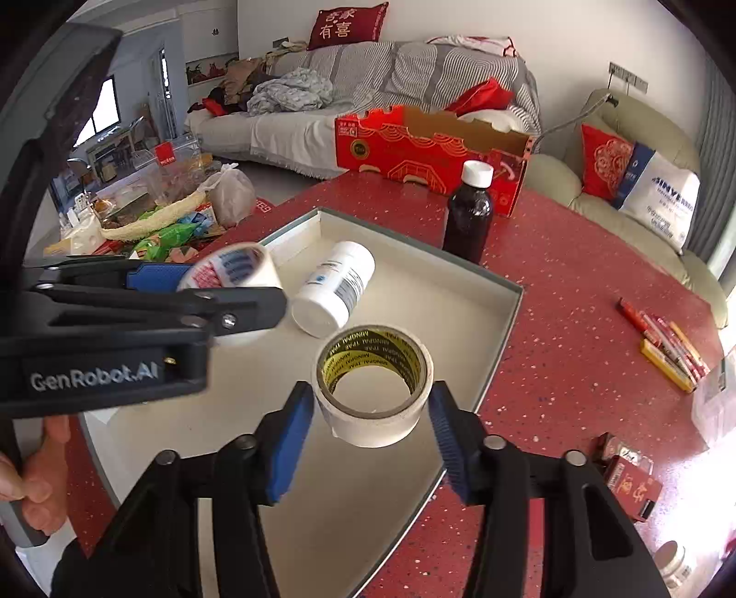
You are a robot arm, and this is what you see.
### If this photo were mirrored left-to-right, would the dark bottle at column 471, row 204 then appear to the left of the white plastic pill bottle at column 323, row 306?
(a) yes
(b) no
a

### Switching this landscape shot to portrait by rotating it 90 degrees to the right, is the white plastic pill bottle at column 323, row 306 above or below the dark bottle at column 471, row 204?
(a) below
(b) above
b

